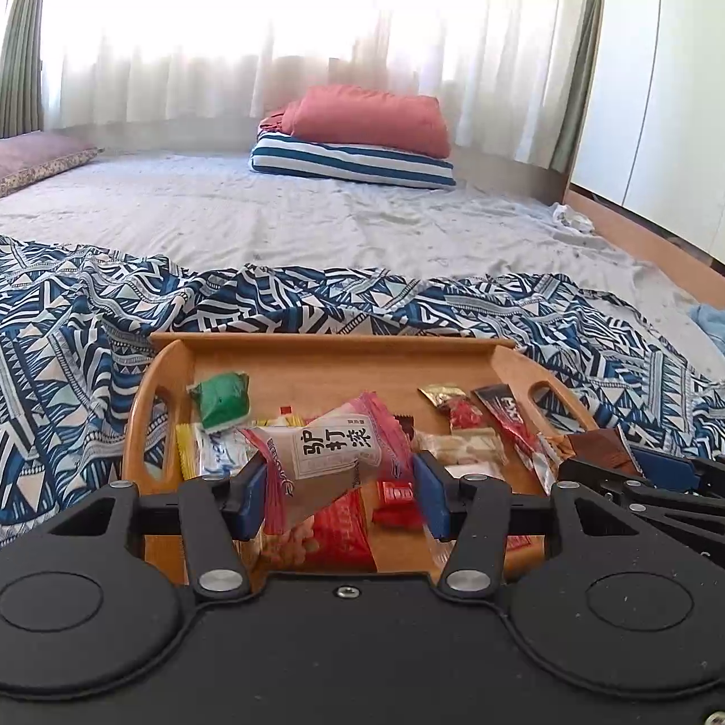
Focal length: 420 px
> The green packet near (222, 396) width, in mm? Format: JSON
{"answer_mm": 36}
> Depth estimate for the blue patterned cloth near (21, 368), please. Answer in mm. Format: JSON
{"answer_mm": 303}
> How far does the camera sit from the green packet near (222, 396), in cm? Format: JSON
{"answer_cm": 28.0}
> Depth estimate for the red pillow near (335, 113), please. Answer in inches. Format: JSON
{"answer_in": 44.3}
